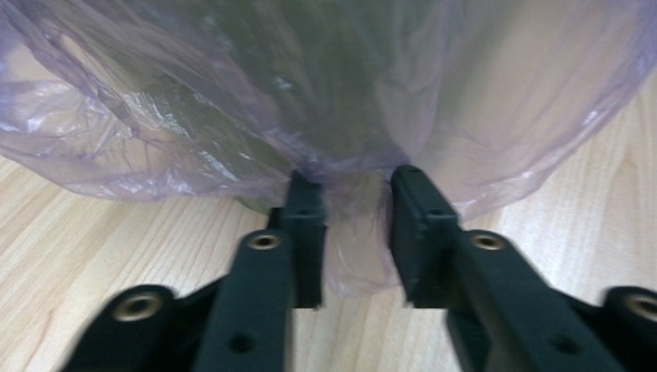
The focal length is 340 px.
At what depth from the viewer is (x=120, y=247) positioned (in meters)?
0.18

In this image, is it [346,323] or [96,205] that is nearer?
[346,323]

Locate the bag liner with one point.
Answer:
(352,239)

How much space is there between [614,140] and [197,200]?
9.04 inches

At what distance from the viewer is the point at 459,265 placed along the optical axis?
0.234 feet

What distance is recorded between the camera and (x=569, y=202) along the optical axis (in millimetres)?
164

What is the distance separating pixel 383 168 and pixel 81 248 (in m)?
0.17

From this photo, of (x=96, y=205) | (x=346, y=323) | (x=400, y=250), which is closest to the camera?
(x=400, y=250)

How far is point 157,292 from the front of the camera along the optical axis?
0.06 metres

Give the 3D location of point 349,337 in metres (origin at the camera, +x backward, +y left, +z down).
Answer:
(-0.143, -0.009, 0.064)

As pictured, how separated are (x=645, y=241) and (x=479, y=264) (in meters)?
0.14

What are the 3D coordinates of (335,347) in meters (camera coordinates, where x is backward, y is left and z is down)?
(-0.141, -0.003, 0.068)

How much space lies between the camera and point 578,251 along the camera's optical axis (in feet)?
0.49

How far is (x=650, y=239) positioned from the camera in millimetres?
151

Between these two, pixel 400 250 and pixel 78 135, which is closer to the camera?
pixel 400 250

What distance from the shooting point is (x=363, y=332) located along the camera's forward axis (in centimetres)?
14.3

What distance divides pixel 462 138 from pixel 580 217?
0.09m

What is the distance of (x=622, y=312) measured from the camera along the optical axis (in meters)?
0.06
